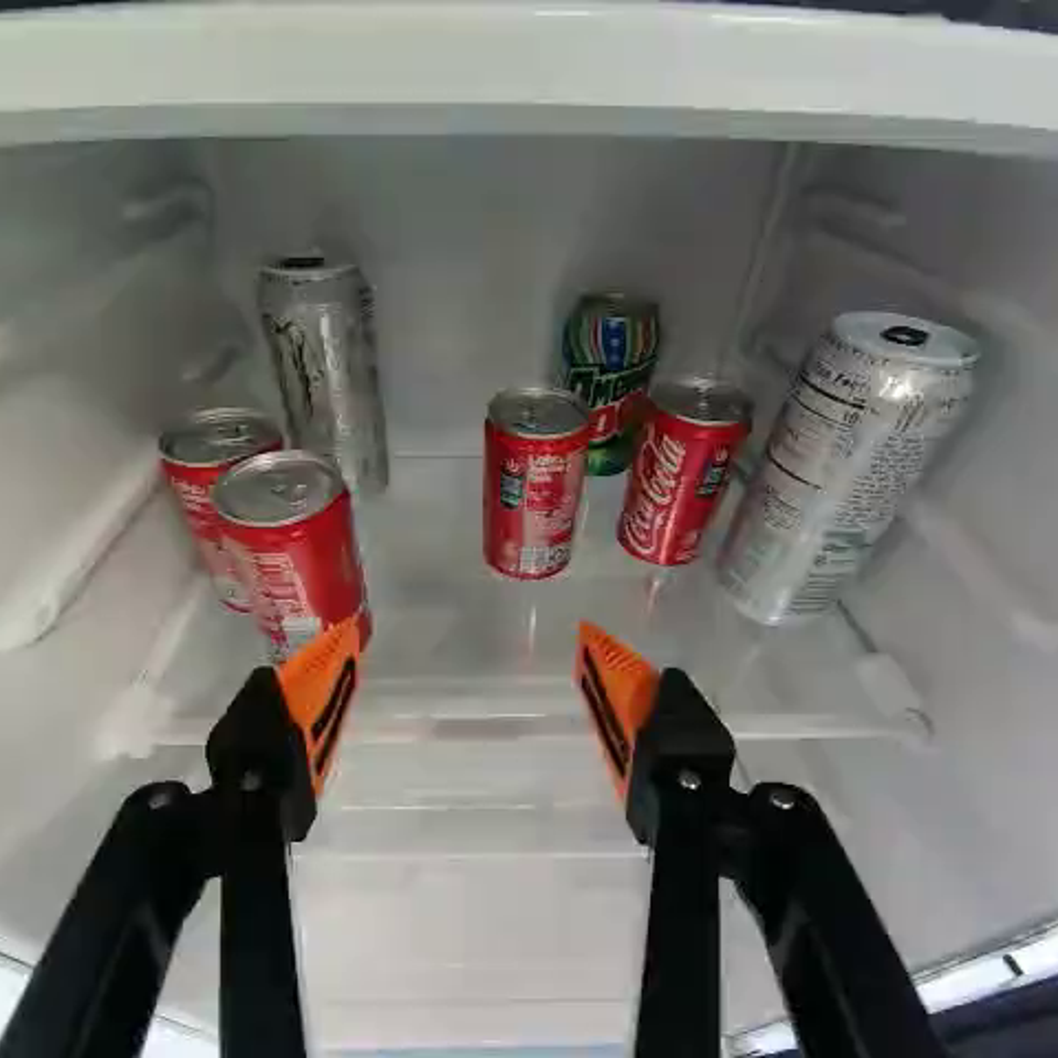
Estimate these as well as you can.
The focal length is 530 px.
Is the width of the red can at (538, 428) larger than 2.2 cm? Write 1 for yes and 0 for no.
1
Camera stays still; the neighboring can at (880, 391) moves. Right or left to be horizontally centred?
left
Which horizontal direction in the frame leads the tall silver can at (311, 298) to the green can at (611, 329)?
right
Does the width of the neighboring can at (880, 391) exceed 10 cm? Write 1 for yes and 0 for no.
0
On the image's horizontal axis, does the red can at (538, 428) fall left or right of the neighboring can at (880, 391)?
left
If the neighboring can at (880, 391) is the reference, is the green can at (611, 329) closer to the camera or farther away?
farther
